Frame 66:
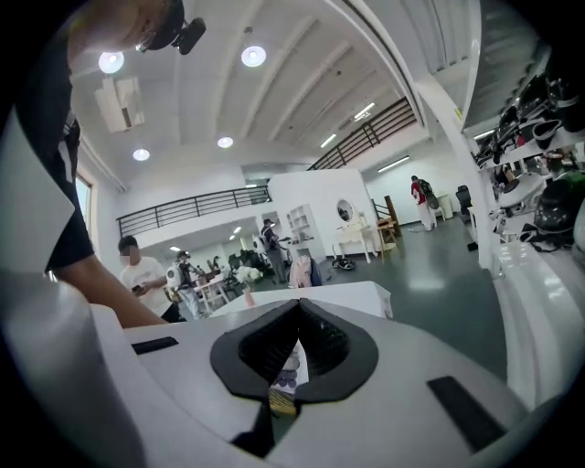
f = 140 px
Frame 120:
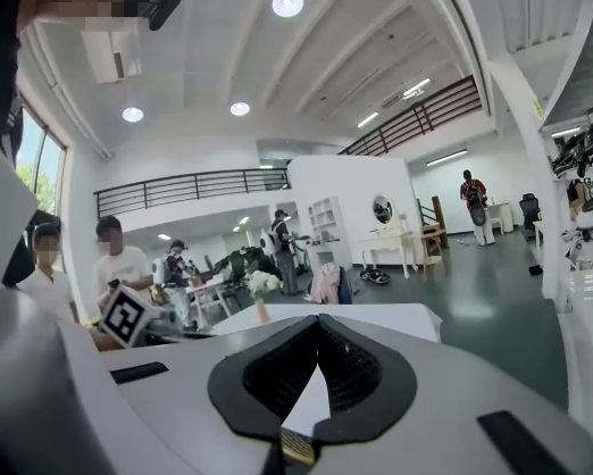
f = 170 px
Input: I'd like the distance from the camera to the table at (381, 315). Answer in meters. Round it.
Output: Around 0.7 m
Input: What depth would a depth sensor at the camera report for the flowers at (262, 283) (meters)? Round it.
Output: Around 0.9 m
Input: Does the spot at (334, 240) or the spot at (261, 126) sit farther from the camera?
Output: The spot at (261, 126)
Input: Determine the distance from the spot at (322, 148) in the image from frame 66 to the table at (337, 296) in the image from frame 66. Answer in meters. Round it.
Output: Around 9.6 m
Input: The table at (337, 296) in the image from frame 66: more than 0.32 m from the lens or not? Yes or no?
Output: Yes
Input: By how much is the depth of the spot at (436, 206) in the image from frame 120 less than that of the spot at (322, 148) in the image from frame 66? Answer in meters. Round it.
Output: 4.9 m
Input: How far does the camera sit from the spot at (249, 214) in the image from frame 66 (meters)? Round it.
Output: Around 5.6 m
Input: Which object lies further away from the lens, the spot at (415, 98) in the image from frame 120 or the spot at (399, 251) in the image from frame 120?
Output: The spot at (415, 98) in the image from frame 120
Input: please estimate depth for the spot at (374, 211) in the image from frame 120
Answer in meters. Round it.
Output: Around 3.3 m
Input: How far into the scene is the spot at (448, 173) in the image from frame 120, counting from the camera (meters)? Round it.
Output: Around 3.7 m
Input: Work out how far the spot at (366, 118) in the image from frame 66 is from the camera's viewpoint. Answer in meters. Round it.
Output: Around 5.5 m
